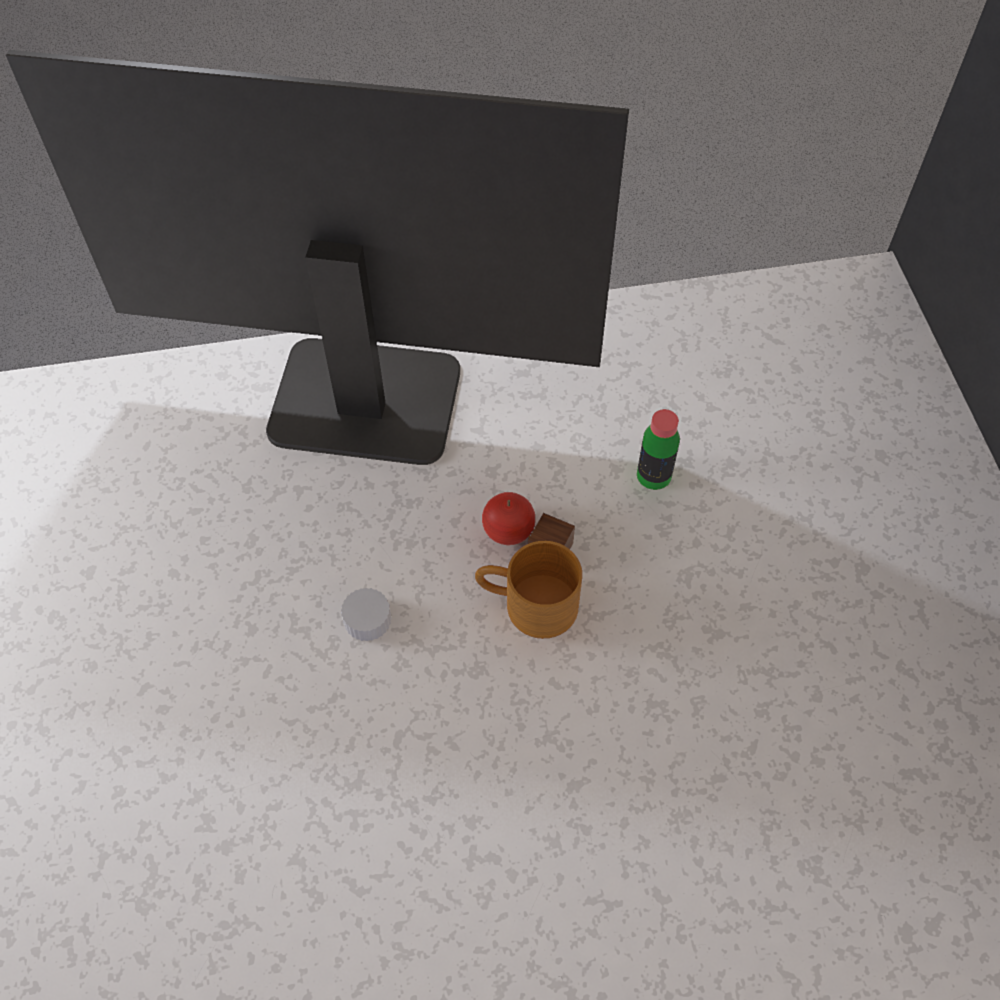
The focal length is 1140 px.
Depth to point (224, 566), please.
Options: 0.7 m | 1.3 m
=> 1.3 m
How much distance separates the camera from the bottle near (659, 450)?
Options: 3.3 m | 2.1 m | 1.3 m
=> 1.3 m
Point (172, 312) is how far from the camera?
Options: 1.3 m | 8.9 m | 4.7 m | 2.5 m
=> 1.3 m
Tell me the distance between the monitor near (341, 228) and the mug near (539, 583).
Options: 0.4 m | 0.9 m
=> 0.4 m
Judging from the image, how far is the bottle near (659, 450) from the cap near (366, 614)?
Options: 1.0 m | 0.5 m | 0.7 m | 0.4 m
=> 0.4 m
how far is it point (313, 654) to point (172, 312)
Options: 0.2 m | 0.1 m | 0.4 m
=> 0.4 m
